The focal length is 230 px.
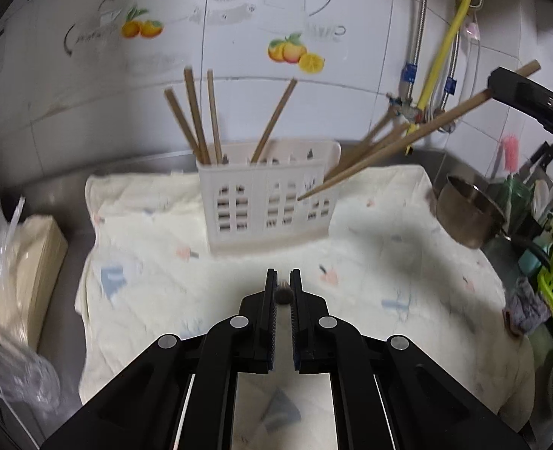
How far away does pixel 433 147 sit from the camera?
0.512 m

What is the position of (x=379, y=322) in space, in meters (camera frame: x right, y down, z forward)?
(0.130, 0.126, 0.257)

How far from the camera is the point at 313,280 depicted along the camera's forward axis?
305 mm

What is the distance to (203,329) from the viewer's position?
0.774 ft

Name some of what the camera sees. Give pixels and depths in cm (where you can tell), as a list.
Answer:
- quilted cloth (395, 268): 32.8 cm
- steel pot (470, 215): 33.7 cm
- white slotted utensil holder (268, 204): 28.3 cm
- chopstick (282, 295)

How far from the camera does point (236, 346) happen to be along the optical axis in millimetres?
73

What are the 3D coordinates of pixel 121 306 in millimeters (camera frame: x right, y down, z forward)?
(-196, 104, 233)

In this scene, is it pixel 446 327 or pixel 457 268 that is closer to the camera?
pixel 446 327

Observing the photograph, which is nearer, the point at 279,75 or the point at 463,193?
the point at 279,75

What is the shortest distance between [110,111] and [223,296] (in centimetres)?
32.3

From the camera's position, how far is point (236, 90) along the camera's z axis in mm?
311

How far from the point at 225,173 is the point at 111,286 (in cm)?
21.6

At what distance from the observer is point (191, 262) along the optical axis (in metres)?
0.307

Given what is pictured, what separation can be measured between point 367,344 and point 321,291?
22.6cm

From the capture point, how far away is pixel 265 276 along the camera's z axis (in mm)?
304

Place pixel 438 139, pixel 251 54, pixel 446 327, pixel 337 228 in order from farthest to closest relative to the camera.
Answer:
pixel 438 139 → pixel 337 228 → pixel 251 54 → pixel 446 327

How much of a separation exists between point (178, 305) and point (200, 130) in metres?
0.200

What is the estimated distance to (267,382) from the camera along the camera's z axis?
197mm
